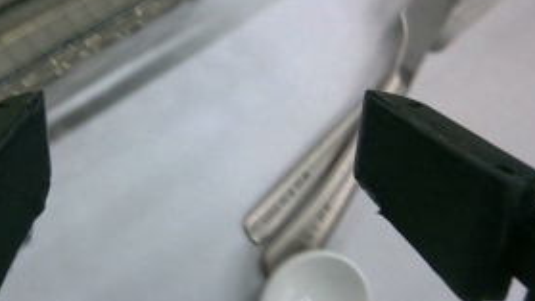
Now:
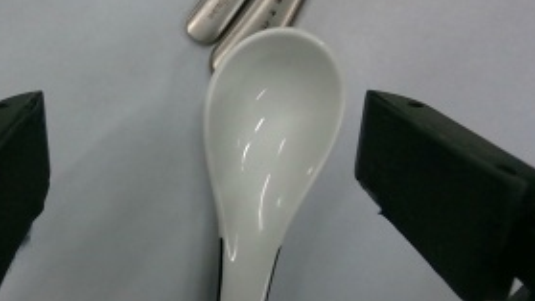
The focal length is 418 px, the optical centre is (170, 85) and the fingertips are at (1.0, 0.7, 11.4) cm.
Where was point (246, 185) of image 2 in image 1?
out of view
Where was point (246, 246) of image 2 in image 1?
out of view
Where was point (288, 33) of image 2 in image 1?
[327, 256]
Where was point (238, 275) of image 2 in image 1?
out of view
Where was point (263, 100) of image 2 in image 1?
out of view
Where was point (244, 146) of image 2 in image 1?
out of view
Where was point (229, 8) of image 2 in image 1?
[280, 217]
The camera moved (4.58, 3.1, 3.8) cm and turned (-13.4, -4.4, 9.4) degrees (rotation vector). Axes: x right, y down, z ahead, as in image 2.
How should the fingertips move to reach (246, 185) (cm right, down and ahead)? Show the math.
In image 1: out of view, so can't triangulate
Depth: about 13.2 cm
Right of the camera = (x - centre x) * depth / focal length = (246 - 170) * 13.2 / 418 = 2.4 cm
Down from the camera = (y - centre y) * depth / focal length = (185 - 85) * 13.2 / 418 = 3.2 cm
From the fingertips = (right, down, depth) - fingertips = (2.4, 3.2, 13.2) - (1.0, 0.7, 11.4) = (1.4, 2.5, 1.8) cm
Between the fingers? no
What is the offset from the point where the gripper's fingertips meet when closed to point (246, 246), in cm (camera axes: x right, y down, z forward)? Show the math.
In image 1: out of view, so can't triangulate
Depth: about 13.1 cm
Right of the camera = (x - centre x) * depth / focal length = (246 - 170) * 13.1 / 418 = 2.4 cm
Down from the camera = (y - centre y) * depth / focal length = (246 - 85) * 13.1 / 418 = 5.0 cm
From the fingertips = (right, down, depth) - fingertips = (2.4, 5.0, 13.1) - (1.0, 0.7, 11.4) = (1.4, 4.3, 1.7) cm
Between the fingers? no
